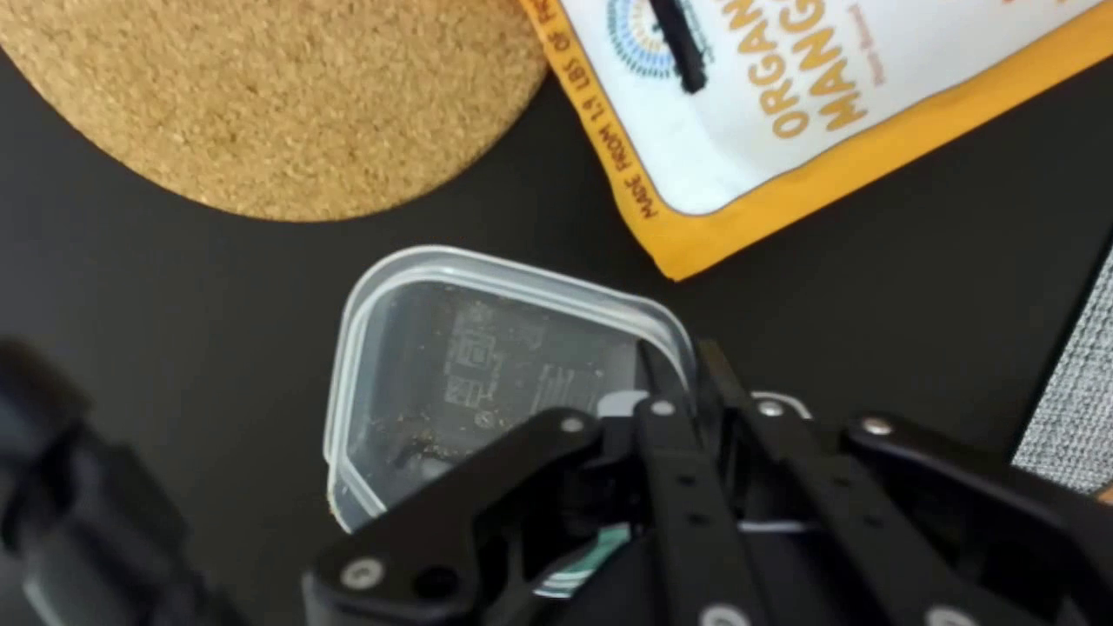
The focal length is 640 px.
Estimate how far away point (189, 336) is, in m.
0.230
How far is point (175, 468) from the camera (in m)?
0.251
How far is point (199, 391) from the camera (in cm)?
23.8
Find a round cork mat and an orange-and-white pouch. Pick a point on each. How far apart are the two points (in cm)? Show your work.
Round cork mat: pixel (288, 105), depth ≈ 19.6 cm
Orange-and-white pouch: pixel (782, 112), depth ≈ 18.4 cm
Difference across the image ≈ 14.8 cm
Depth difference = 19.6 - 18.4 = 1.2 cm
Straight-line distance = √(difference across the image² + depth difference²) = √(14.8² + 1.2²) = 14.8 cm
